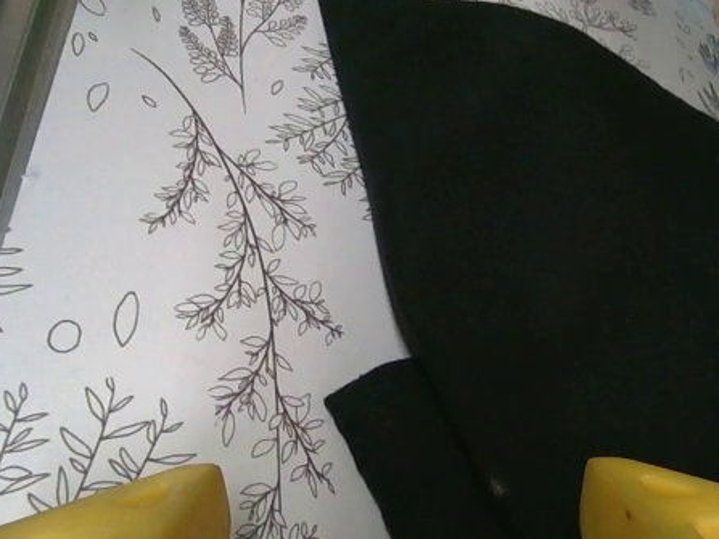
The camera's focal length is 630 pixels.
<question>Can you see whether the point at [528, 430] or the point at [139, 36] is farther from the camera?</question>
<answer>The point at [139, 36].</answer>
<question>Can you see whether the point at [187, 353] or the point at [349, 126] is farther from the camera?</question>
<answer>The point at [349, 126].</answer>
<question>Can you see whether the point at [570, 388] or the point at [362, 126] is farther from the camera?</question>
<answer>The point at [362, 126].</answer>
